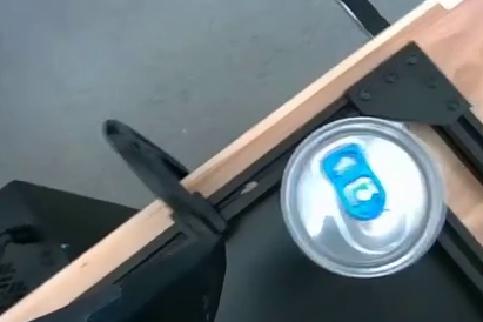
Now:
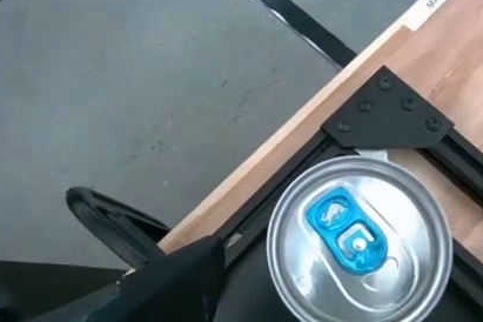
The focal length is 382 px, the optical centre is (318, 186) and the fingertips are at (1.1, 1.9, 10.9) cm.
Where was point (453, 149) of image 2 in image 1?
[466, 130]
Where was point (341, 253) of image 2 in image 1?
[347, 200]
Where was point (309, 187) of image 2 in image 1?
[326, 141]
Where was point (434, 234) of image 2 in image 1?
[429, 194]
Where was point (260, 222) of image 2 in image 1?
[275, 175]
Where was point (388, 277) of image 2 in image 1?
[384, 226]
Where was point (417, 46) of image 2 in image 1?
[449, 25]
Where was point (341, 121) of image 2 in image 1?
[364, 89]
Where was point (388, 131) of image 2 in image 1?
[408, 104]
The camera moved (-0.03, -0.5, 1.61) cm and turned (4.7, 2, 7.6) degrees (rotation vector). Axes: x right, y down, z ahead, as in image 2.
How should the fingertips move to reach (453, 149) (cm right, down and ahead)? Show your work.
Same point in image 1: (466, 130)
Lens distortion: small, but there's too little parallax to triangulate reliably
Depth ~ 24.2 cm
Right of the camera = (x - centre x) * depth / focal length = (453 - 318) * 24.2 / 382 = 8.6 cm
Down from the camera = (y - centre y) * depth / focal length = (149 - 186) * 24.2 / 382 = -2.3 cm
Offset = (right, down, depth) - fingertips = (8.6, -2.3, 24.2) - (1.1, 1.9, 10.9) = (7.5, -4.2, 13.3) cm
Would the fingertips close on that exact spot? no
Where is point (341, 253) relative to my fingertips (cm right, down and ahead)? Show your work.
Same point in image 1: (347, 200)
Lens distortion: small
With the camera's turn undone = (347, 200) rotated by (-4.7, -2, -7.6) degrees = (337, 228)
Parallax in y = 228 - 253 = -25 px
Pixels from centre = 228 - 186 = 42 px
Depth = (focal length * move down - pixels from centre * move ahead) / parallax = (382 * (-0.5) - 42 * 1.61) / (-25) = (-191 - 67.62) / (-25) = -258.62 / (-25) = 10.3 cm
Right of the camera = (x - centre x) * depth / focal length = (341 - 318) * 10.3 / 382 = 0.6 cm
Down from the camera = (y - centre y) * depth / focal length = (253 - 186) * 10.3 / 382 = 1.8 cm
Offset = (right, down, depth) - fingertips = (0.6, 1.8, 10.3) - (1.1, 1.9, 10.9) = (-0.5, -0.1, -0.6) cm
Would the fingertips close on that exact spot? yes
